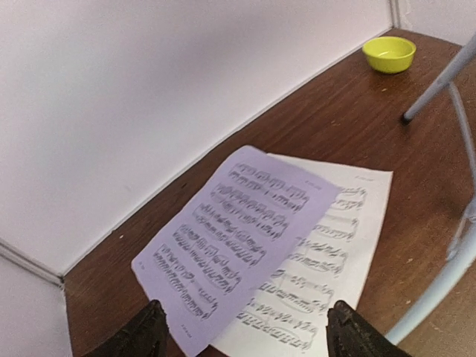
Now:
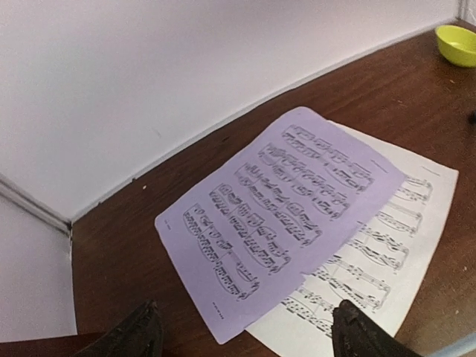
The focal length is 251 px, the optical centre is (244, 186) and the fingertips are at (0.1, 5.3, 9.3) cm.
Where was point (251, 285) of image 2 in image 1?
[211, 306]
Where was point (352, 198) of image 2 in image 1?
[290, 217]
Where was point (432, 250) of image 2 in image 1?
[372, 249]
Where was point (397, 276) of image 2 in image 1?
[338, 279]
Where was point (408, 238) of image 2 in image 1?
[346, 243]
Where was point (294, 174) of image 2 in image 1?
[240, 206]
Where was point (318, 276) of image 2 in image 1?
[266, 290]
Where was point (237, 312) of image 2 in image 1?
[202, 330]
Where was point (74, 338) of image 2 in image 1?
out of view
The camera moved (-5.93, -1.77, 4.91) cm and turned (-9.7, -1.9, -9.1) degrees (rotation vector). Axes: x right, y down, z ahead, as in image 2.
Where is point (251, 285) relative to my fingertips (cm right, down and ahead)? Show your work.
Match in image 1: (211, 306)
Lens distortion: too large to triangulate
Depth by eye ≈ 26.7 cm
Right of the camera ≈ 0.8 cm
Down from the camera ≈ 11.2 cm
Offset = (right, down, depth) - fingertips = (0.8, 11.2, 26.7) - (0.1, 5.3, 9.3) = (0.7, 5.9, 17.4) cm
Is that point where the fingertips would close? no
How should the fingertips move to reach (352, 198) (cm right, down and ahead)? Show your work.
Match in image 1: (290, 217)
Lens distortion: too large to triangulate
Depth by eye ≈ 28.1 cm
Right of the camera ≈ 13.0 cm
Down from the camera ≈ 1.4 cm
Offset = (right, down, depth) - fingertips = (13.0, 1.4, 28.1) - (0.1, 5.3, 9.3) = (12.9, -3.9, 18.8) cm
Is that point where the fingertips would close? no
